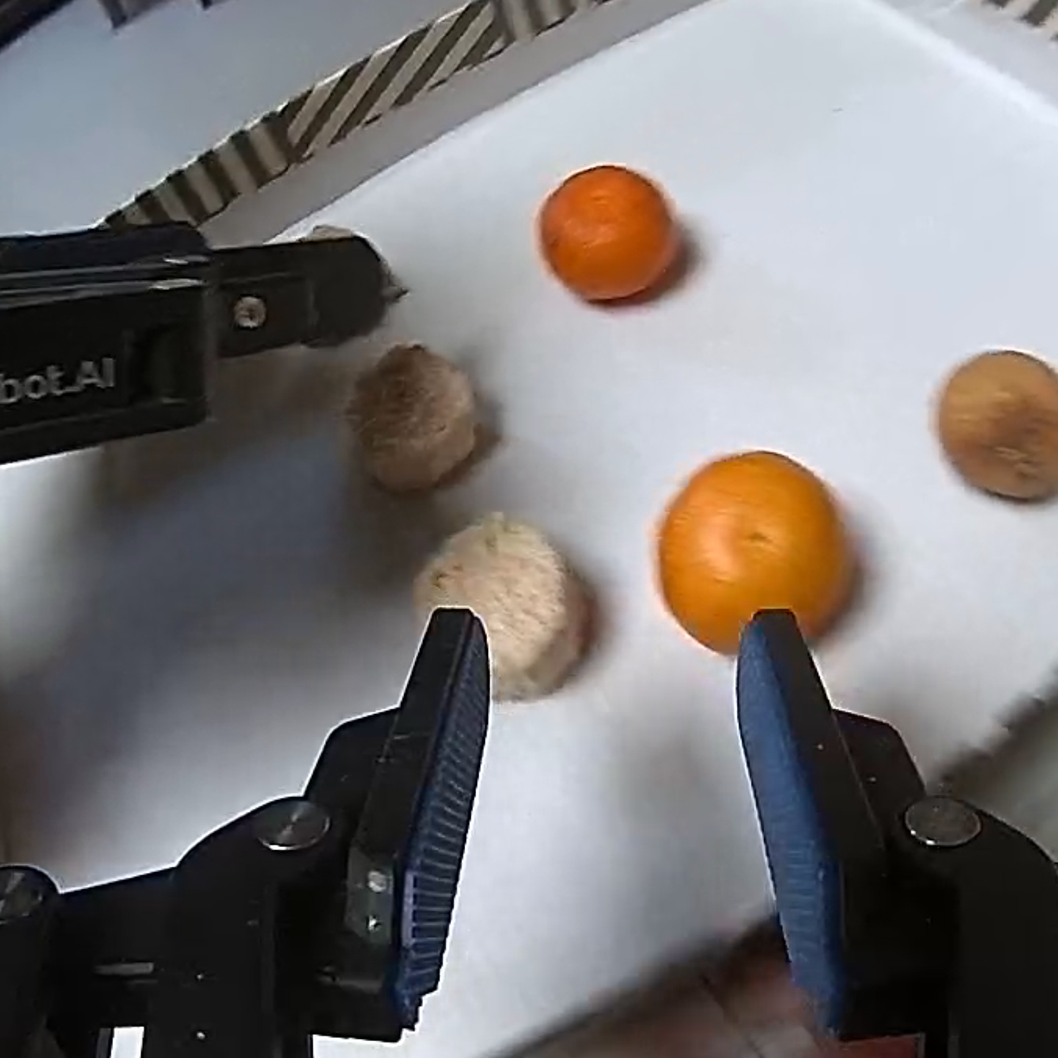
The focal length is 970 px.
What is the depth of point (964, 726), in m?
0.148
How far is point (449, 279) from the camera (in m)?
0.242
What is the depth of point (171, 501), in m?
0.219
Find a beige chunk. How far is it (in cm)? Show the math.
Location: (496, 567)
Opposite edges: (450, 540), (570, 668)
Size in pixels = √((570 − 450)² + (668 − 540)²) = 175 px
Physical size ≈ 3.2 cm
Depth = focal length × physical size / size in pixels = 970 × 3.2 / 175 = 17.7 cm
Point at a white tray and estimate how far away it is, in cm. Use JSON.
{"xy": [905, 143], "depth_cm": 23.6}
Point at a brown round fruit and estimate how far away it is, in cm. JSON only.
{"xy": [1010, 432], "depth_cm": 15.8}
